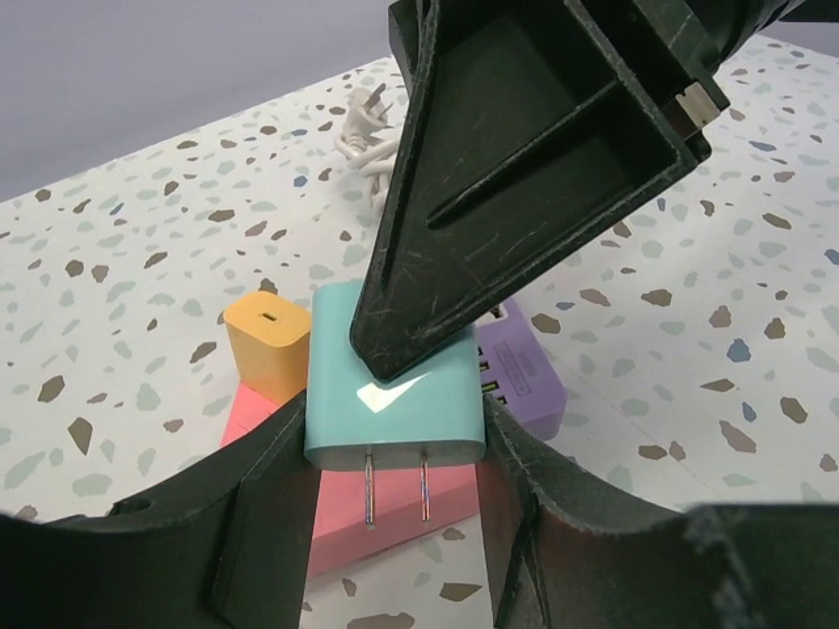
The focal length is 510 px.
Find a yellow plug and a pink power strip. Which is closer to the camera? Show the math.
Yellow plug: at (269, 328), depth ≈ 23.1 cm
Pink power strip: at (342, 540), depth ≈ 20.8 cm
Compare the depths: 20.8 < 23.1
Answer: pink power strip
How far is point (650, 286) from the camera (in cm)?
33.7
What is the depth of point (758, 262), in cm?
34.6
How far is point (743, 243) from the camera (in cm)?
35.9
